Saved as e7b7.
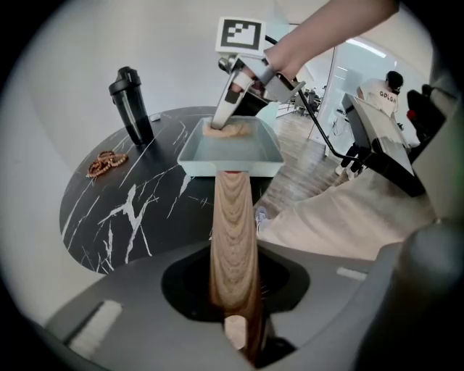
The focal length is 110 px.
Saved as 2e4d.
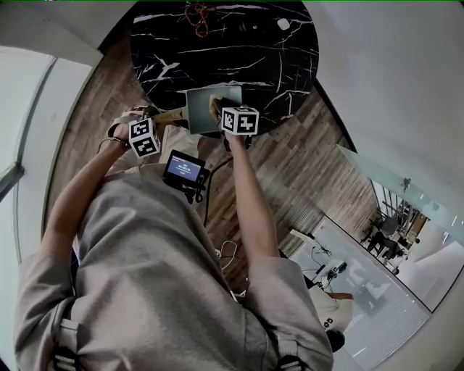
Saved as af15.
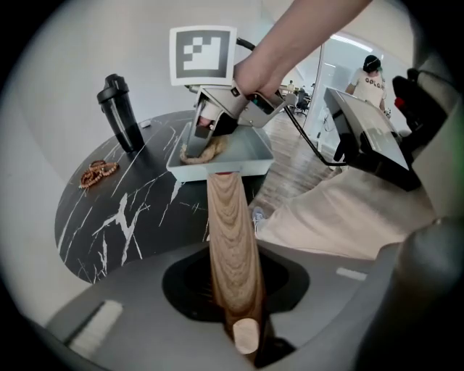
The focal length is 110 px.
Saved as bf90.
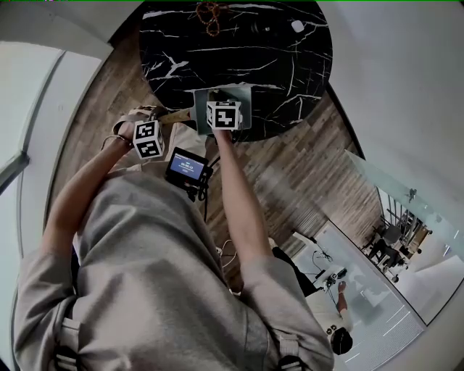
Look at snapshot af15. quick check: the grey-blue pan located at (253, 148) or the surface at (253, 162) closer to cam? surface at (253, 162)
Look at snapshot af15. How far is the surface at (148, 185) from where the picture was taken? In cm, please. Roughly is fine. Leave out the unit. 16
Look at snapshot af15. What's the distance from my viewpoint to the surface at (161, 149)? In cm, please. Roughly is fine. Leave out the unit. 24
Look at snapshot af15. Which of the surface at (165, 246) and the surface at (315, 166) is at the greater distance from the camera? surface at (315, 166)
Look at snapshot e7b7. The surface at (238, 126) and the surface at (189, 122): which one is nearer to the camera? surface at (238, 126)
